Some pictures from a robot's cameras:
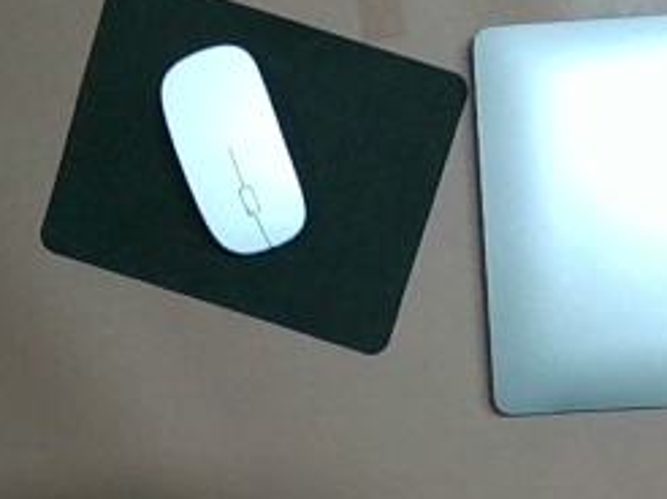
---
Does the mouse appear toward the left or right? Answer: left
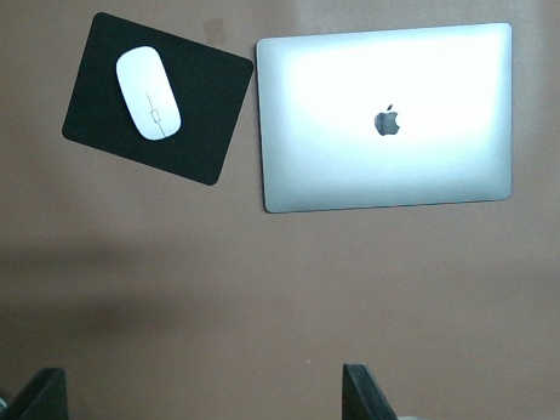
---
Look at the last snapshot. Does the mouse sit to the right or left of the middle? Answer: left
